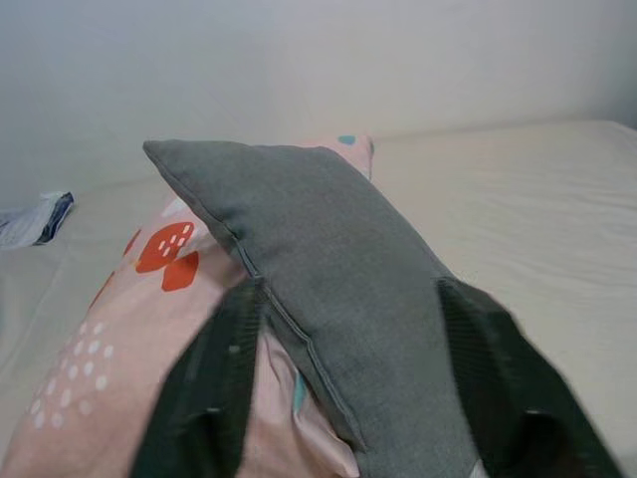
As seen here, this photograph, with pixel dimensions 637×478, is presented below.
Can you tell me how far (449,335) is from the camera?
0.103 metres

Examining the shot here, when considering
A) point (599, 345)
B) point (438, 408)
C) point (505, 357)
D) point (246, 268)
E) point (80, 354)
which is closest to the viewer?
point (505, 357)

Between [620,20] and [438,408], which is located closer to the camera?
[438,408]

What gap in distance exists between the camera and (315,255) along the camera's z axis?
0.340 metres

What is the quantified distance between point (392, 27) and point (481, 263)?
1.868 ft

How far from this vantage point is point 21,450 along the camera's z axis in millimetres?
390

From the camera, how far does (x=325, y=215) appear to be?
370mm

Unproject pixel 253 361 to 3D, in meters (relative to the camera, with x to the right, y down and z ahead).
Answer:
(-0.014, 0.030, 0.093)

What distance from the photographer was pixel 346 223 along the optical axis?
374mm

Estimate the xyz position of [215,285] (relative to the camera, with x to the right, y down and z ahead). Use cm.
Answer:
(-10.8, 5.7, 43.8)

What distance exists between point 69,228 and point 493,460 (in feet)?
3.338

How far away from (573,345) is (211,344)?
0.571 m

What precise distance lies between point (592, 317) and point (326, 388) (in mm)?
443

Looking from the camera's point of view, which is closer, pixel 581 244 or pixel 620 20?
pixel 581 244

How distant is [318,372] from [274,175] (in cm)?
18.3

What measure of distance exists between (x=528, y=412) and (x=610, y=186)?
942mm

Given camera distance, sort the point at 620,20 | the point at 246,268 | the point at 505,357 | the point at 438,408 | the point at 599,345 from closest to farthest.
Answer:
the point at 505,357
the point at 438,408
the point at 246,268
the point at 599,345
the point at 620,20

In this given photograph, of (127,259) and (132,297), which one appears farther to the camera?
(127,259)

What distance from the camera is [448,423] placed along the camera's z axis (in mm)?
301

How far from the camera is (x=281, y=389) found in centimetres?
35.9

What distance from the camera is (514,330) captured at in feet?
0.272

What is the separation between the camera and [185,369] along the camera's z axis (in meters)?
0.076

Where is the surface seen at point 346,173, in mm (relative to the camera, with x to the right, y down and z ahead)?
(36, -66, 447)
